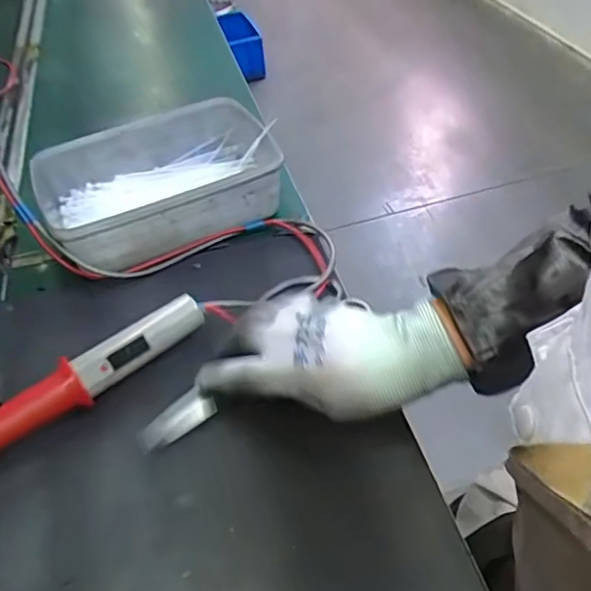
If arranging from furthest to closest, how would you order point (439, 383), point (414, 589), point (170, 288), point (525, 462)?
point (170, 288) → point (439, 383) → point (414, 589) → point (525, 462)

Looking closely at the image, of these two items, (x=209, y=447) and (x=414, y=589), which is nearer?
(x=414, y=589)

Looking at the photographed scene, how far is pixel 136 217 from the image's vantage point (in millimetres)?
487

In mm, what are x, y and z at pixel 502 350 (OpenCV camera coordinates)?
(125, 33, 337)

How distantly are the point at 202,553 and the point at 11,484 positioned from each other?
144mm

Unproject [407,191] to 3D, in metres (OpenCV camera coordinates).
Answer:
(0.354, -0.330, 1.759)

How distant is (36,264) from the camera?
1.801 feet

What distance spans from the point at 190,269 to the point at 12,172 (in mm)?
349

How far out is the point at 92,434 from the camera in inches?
15.90

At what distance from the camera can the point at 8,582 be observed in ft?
1.111

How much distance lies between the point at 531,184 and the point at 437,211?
0.324 meters

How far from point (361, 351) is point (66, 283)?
1.017 ft

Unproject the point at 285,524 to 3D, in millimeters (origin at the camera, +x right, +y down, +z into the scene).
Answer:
(-6, 146, 353)

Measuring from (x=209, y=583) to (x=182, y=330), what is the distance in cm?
18.5

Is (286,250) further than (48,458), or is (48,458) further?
(286,250)

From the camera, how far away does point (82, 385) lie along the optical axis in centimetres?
40.1

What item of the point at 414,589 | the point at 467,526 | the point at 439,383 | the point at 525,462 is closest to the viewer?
the point at 525,462

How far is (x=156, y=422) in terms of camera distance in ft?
1.300

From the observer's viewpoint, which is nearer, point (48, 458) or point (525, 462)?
point (525, 462)

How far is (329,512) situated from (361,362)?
9.9cm

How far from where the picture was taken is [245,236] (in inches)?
21.34

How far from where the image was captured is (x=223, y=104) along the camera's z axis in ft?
1.988

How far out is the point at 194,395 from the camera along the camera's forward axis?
1.352 ft
